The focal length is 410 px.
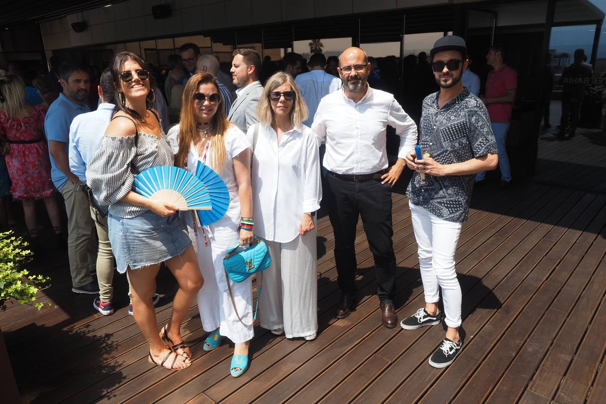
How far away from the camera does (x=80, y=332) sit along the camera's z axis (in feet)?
9.32

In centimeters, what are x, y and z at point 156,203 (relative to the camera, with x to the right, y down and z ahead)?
(-71, 1, 202)

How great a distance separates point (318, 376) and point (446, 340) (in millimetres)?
803

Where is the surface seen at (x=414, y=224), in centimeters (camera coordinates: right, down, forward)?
(70, 14, 258)

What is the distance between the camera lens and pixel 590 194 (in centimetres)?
525

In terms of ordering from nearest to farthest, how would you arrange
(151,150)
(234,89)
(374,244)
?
(151,150) → (374,244) → (234,89)

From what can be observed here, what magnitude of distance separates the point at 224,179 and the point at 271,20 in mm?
6138

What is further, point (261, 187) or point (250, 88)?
point (250, 88)

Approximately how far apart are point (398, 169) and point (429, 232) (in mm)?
441

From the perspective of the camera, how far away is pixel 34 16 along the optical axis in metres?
12.0

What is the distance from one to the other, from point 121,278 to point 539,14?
19.0 ft

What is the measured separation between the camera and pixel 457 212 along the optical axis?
2289 millimetres

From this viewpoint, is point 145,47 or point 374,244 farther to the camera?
point 145,47

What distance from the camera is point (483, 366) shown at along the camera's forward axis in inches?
94.2

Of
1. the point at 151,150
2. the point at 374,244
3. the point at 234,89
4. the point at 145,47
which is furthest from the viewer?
the point at 145,47

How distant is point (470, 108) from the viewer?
86.1 inches

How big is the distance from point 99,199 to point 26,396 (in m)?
1.23

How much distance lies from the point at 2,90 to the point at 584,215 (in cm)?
595

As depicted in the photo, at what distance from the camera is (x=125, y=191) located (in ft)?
6.55

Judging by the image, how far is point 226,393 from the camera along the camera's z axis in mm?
2232

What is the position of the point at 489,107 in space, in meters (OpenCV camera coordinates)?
(2.50, -1.26, 5.54)

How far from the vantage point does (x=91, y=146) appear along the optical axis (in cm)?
259

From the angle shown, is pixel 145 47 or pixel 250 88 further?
pixel 145 47
